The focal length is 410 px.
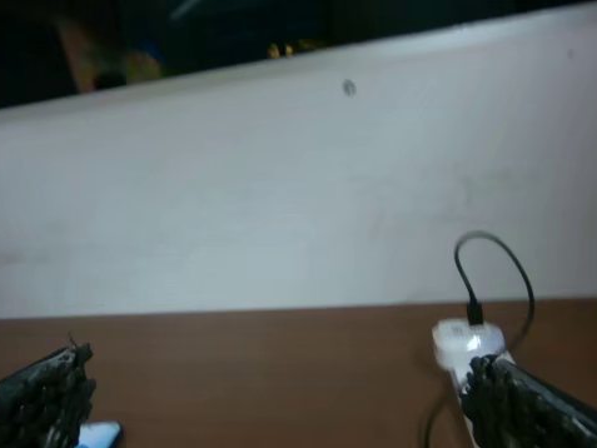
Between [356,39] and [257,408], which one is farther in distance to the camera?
[356,39]

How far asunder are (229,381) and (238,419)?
73 mm

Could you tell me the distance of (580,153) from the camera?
1.802 feet

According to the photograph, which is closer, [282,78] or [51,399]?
[51,399]

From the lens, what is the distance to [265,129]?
0.603 meters

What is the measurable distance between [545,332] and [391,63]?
40.2 cm

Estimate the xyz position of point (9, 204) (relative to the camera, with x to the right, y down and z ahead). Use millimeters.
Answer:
(-517, -35, 702)

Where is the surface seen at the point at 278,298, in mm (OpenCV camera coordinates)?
(-34, 123, 670)

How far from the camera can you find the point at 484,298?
0.620 meters

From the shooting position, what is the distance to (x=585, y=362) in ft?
1.499

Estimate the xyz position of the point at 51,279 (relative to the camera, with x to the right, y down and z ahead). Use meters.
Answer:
(-0.455, 0.103, 0.727)

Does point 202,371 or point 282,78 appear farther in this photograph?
point 282,78

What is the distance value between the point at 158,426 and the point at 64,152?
47.3 cm

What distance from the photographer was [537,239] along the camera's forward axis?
58.7 cm

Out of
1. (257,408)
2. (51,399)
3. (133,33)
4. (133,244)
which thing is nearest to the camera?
(51,399)

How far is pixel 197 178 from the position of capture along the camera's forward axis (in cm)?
63.8

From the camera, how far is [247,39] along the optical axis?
589 millimetres

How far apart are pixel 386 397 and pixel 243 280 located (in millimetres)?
311

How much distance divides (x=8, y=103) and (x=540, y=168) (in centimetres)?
85.3

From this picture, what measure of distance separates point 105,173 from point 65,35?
22.9 cm

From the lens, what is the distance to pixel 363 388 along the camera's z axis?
45.8cm

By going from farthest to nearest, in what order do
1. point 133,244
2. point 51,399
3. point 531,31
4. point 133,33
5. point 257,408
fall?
point 133,244, point 133,33, point 531,31, point 257,408, point 51,399

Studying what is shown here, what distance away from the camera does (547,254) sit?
0.590 meters
